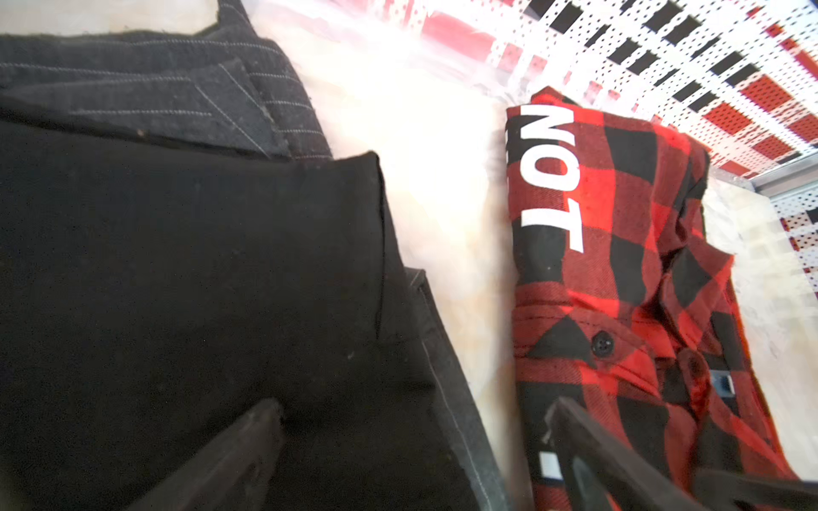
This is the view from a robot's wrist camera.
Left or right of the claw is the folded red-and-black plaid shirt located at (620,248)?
right
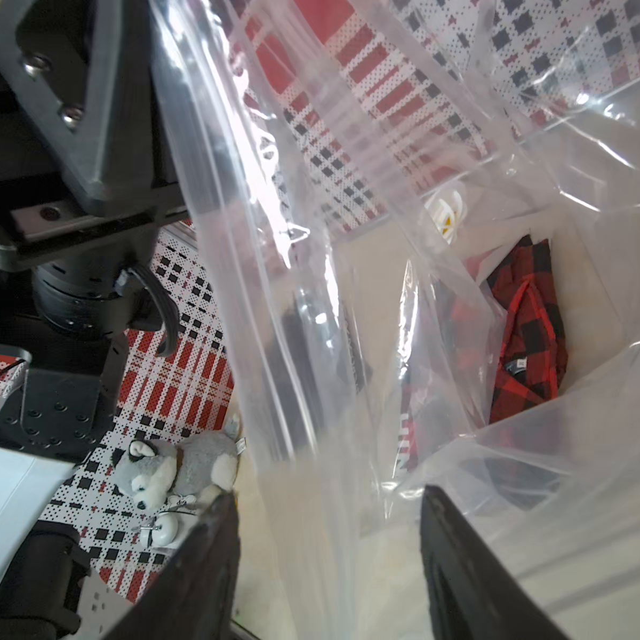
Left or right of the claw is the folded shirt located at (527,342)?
right
